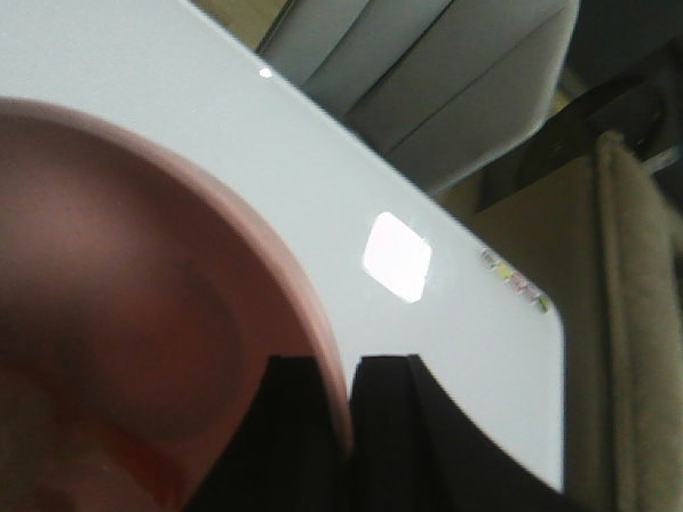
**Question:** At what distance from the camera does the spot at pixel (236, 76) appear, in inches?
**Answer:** The depth is 23.4 in.

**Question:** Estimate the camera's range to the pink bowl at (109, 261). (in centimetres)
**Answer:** It's about 15.6 cm away.

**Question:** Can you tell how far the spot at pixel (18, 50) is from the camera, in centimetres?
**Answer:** It's 45.0 cm away.

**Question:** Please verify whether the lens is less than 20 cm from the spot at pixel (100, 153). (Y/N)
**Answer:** Y

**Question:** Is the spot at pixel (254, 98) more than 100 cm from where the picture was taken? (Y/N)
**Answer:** N

